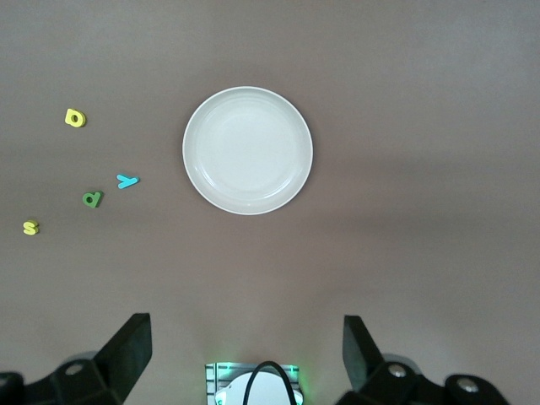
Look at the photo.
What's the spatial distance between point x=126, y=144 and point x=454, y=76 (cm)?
Straight line: 51.2 centimetres.
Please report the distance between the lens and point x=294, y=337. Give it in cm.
Around 65.4 centimetres.
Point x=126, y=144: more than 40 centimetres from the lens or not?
yes
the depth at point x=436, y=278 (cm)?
Depth: 60.3 centimetres.
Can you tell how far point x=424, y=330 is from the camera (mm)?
I'd say 646 millimetres.
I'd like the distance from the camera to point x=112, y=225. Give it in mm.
Roughly 568 millimetres.
